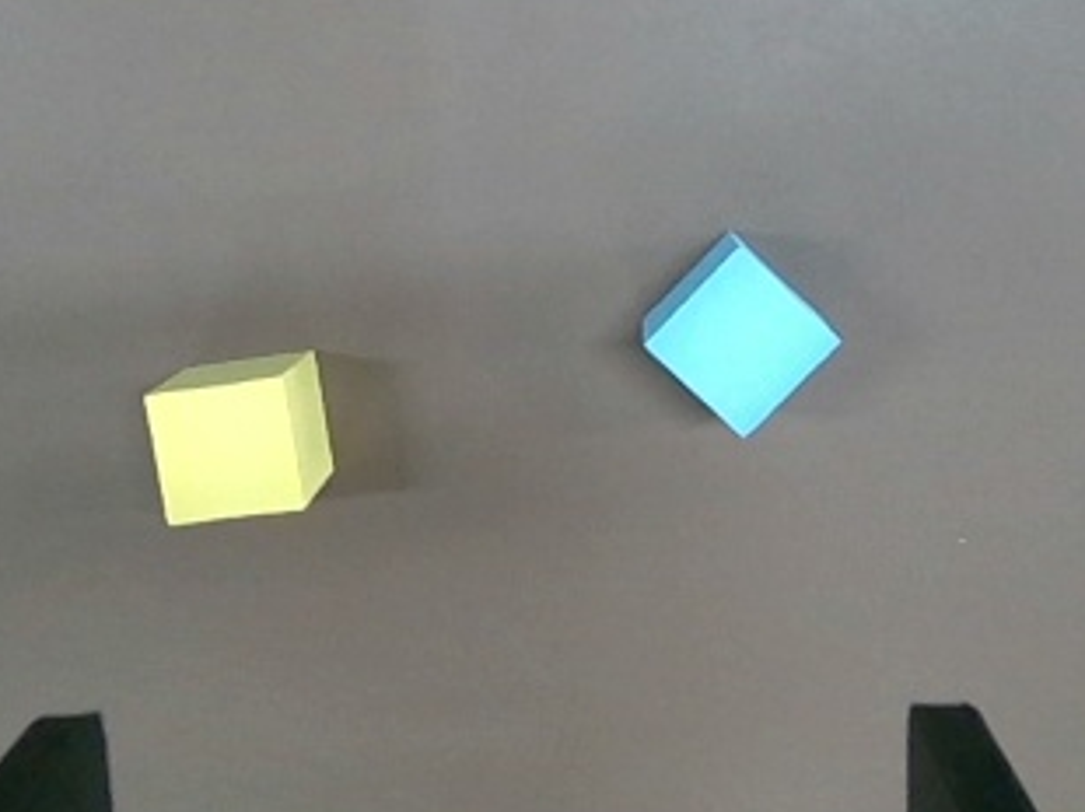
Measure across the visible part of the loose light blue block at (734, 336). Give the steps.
Physical size: about 6.1 cm
Edges: (685, 386), (787, 285)
Size in the image = sqrt((787 - 685)^2 + (386 - 285)^2) = 144 px
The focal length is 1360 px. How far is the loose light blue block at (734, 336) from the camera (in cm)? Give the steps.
Depth = focal length * physical size / size in the image = 1360 * 6.1 / 144 = 57.6 cm
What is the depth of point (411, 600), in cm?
65.6
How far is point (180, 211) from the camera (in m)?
0.638
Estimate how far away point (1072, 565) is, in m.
0.641
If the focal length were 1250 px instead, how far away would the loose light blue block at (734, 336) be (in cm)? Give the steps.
Depth = focal length * physical size / size in the image = 1250 * 6.1 / 144 = 53.0 cm
